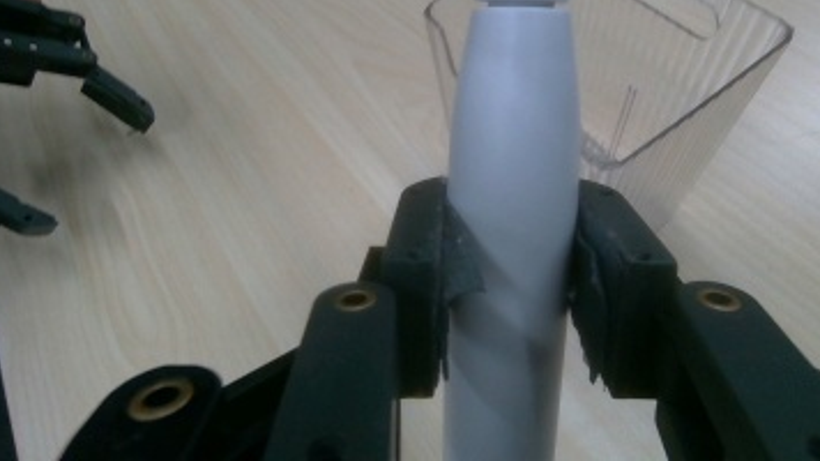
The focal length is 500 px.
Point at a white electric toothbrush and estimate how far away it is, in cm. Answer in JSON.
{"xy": [512, 178], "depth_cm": 8.4}
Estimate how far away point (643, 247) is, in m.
0.076
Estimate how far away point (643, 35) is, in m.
0.225
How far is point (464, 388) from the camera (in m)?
0.095
